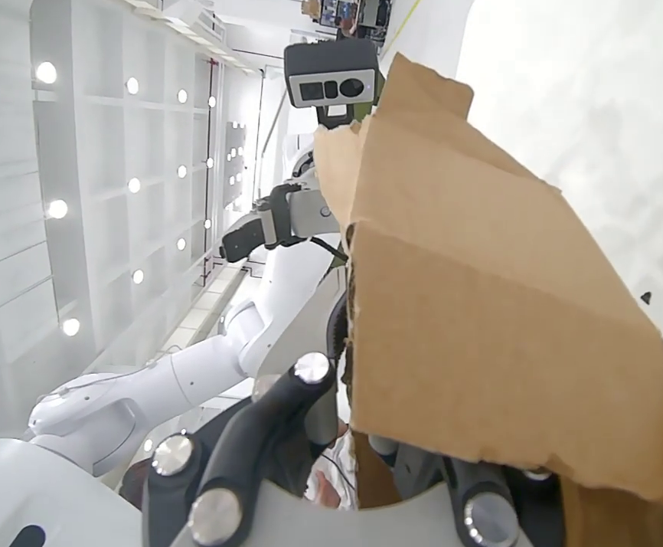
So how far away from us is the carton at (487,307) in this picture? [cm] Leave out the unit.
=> 6.8
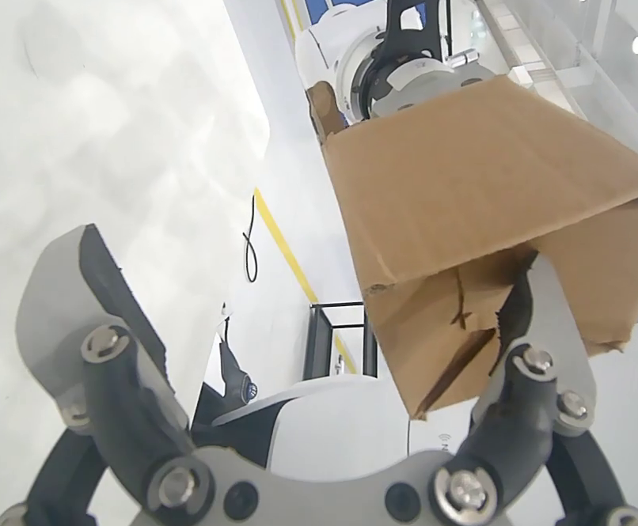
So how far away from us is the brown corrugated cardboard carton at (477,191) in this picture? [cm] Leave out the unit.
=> 10.3
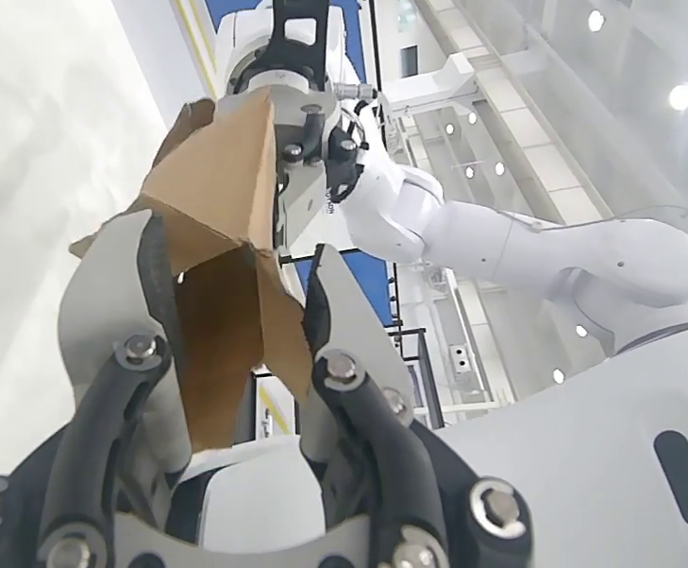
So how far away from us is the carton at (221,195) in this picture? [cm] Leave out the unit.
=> 13.5
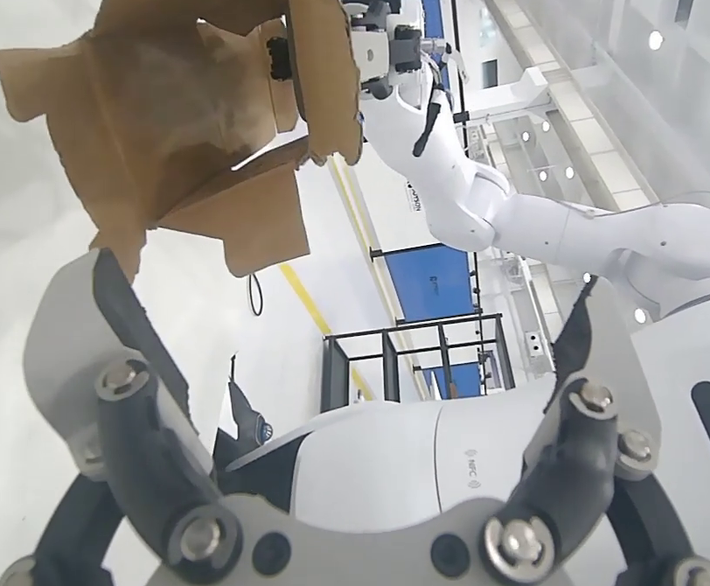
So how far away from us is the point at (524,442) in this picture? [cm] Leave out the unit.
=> 43.4
